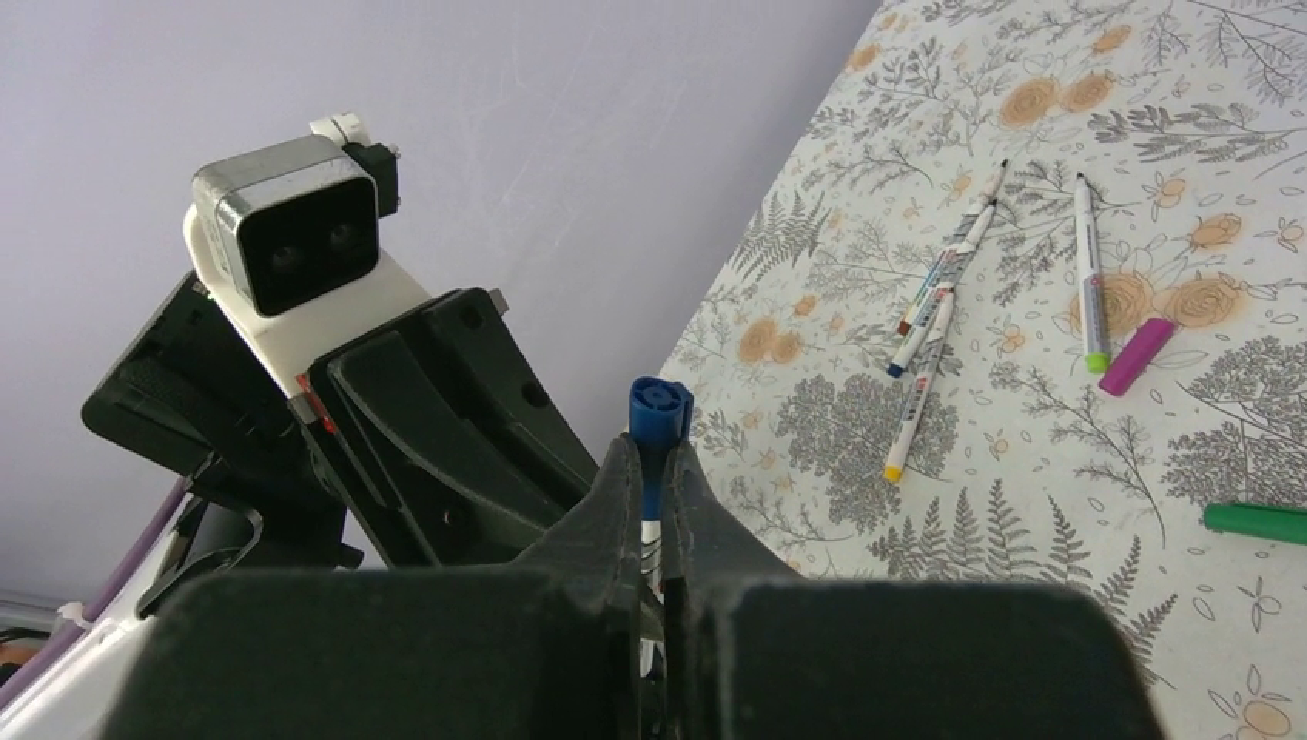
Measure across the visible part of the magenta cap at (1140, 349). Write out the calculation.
Real span ≈ 4.3 cm
Opposite edges: (1106, 392), (1164, 320)
Span in the image = √((1164 - 1106)² + (392 - 320)²) = 92 px
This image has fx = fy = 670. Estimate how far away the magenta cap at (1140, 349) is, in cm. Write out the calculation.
Depth = focal length × real span / span in the image = 670 × 4.3 / 92 = 31.3 cm
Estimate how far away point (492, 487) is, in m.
0.19
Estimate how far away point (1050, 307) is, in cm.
38.1
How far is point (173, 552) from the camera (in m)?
0.31
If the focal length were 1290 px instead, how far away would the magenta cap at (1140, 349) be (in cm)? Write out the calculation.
Depth = focal length × real span / span in the image = 1290 × 4.3 / 92 = 60.3 cm
